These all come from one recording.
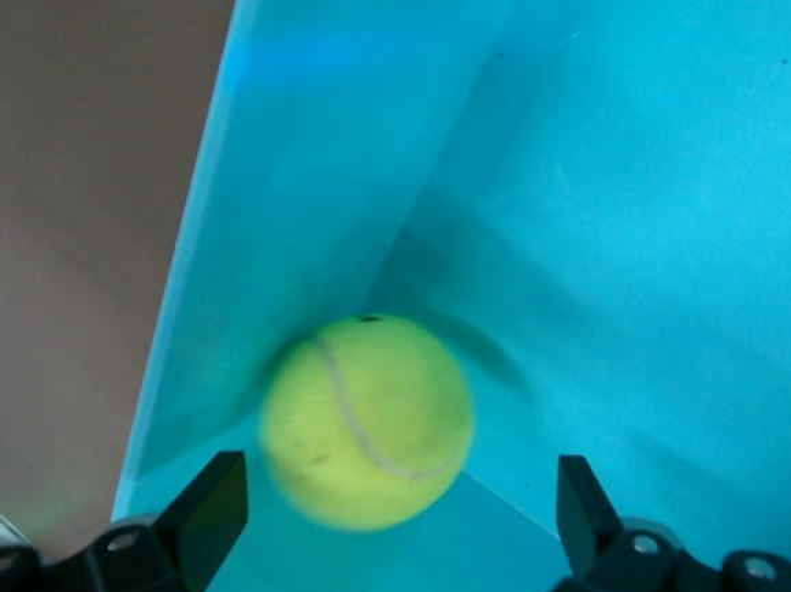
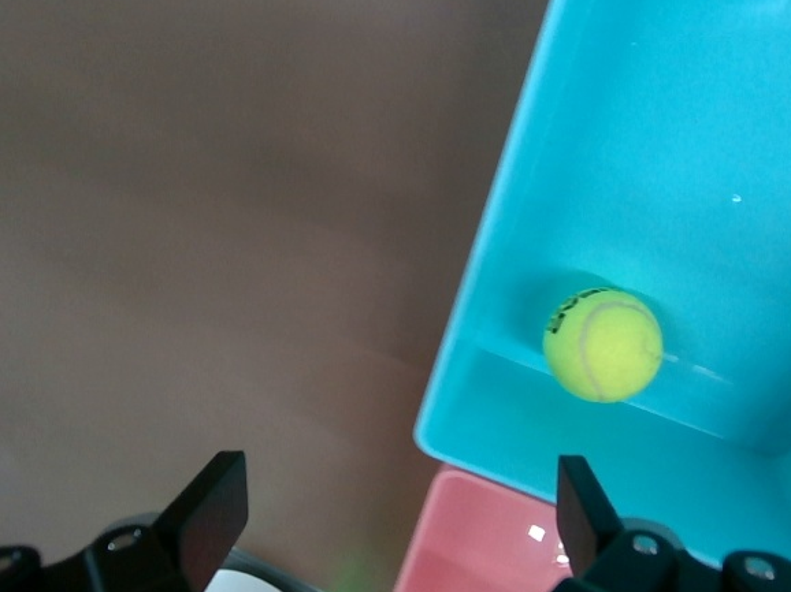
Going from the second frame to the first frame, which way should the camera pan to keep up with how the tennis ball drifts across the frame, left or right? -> left
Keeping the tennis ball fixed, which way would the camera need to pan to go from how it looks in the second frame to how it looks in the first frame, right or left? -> right
